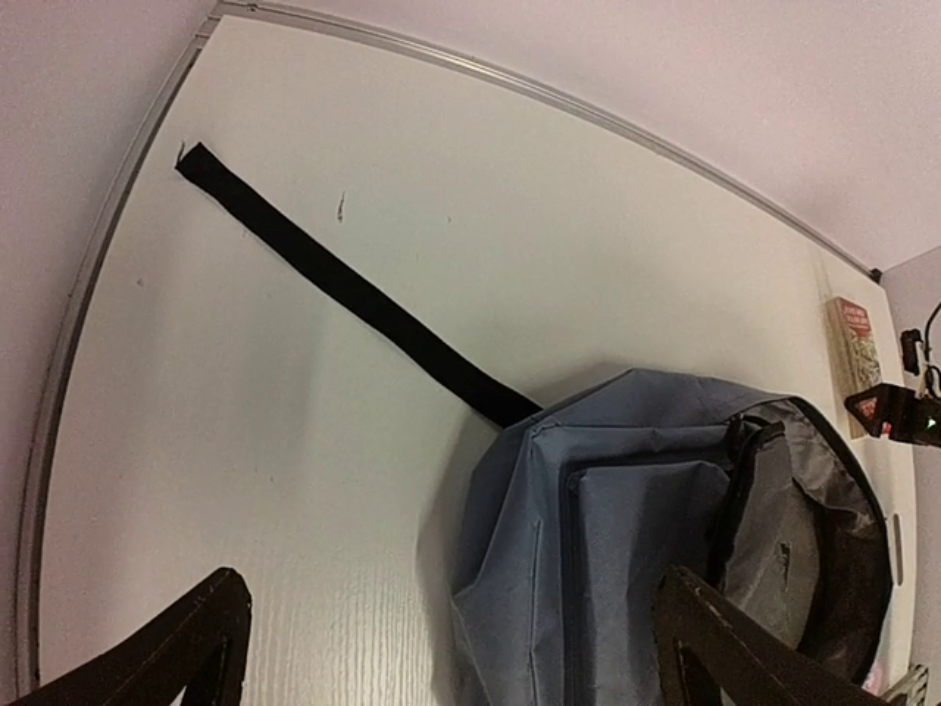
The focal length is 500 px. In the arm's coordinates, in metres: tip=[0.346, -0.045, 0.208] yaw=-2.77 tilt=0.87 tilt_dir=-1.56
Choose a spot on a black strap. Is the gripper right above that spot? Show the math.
Black strap: at (338, 280)
Spot straight below the gripper: (321, 543)
Gap right in the image ≈ -0.002 m
Gap up in the image ≈ 0.168 m
Image right, in the arm's axes = (cos(yaw), sin(yaw)) = (cos(-2.77), sin(-2.77)) = (-0.932, -0.363)
Image up, in the arm's axes = (-sin(yaw), cos(yaw)) = (0.363, -0.932)
Move = gap right × image right + gap up × image up = -0.002 × (-0.932, -0.363) + 0.168 × (0.363, -0.932) = (0.063, -0.156) m
Goal = tip + move = (0.346, -0.045) + (0.063, -0.156) = (0.409, -0.201) m
Length of the move = √(0.063² + (-0.156)²) = 0.168 m
Lined up (within 0.02 m)? 0.168 ≥ 0.02, so no
